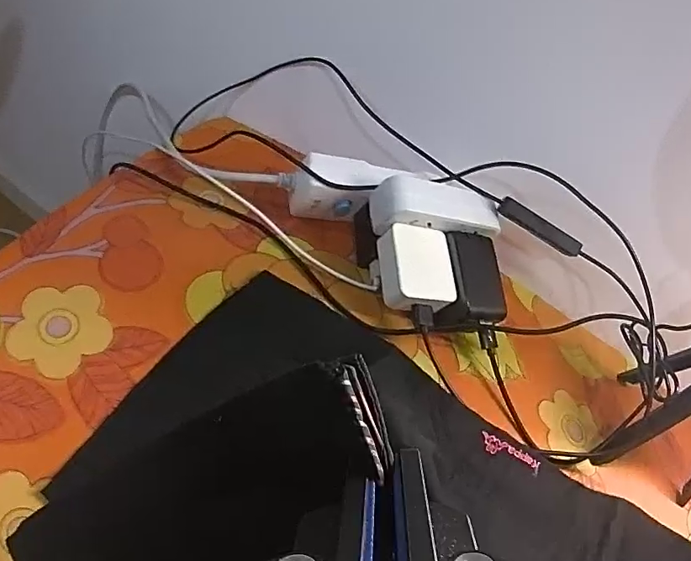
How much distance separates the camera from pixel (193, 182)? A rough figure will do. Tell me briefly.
The depth of pixel (193, 182) is 15 in.
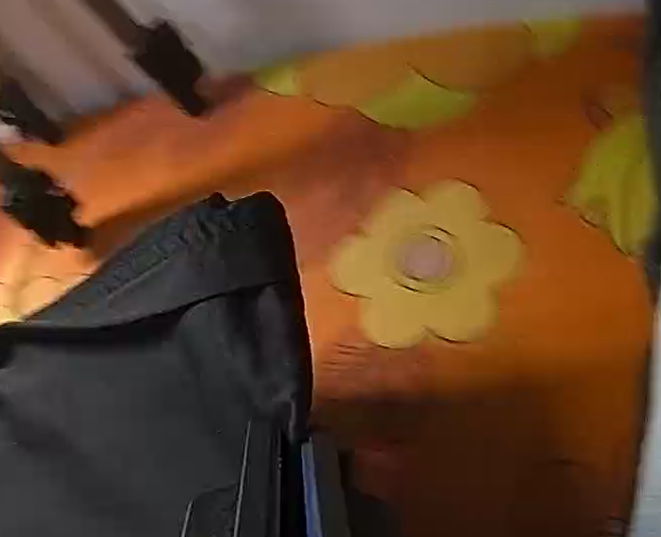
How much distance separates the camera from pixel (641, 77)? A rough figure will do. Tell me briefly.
The depth of pixel (641, 77) is 8 in.
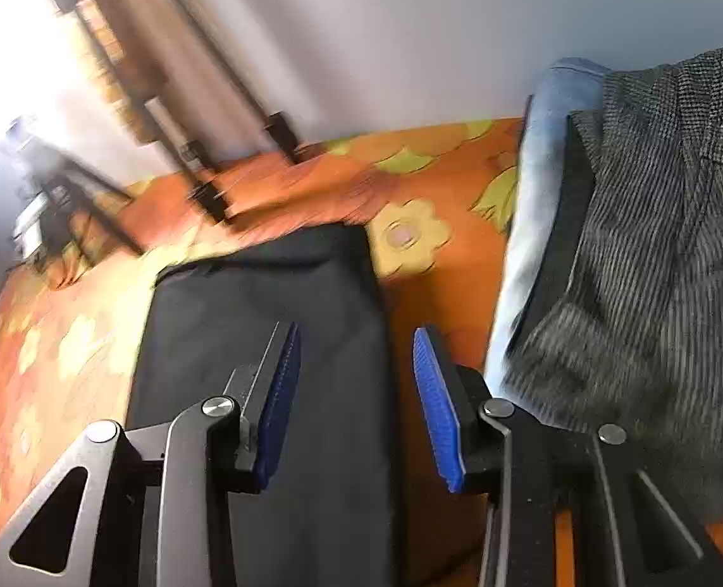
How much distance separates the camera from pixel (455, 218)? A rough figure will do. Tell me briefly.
The depth of pixel (455, 218) is 10 in.
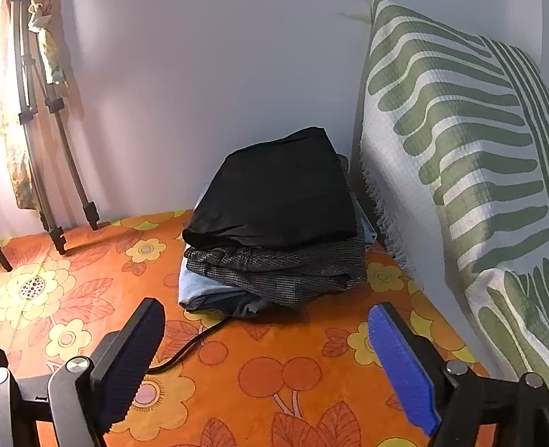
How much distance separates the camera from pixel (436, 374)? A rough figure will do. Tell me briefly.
The depth of pixel (436, 374) is 3 in.
